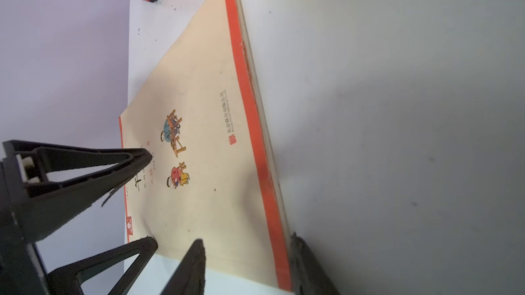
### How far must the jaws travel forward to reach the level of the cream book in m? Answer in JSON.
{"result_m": 0.054}

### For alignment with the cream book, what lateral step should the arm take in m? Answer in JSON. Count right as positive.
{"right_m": -0.027}

